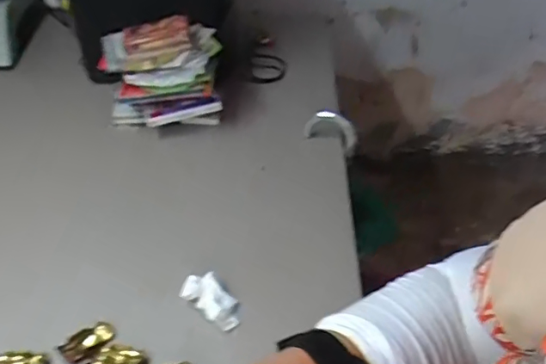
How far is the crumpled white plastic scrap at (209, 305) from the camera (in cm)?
67.9
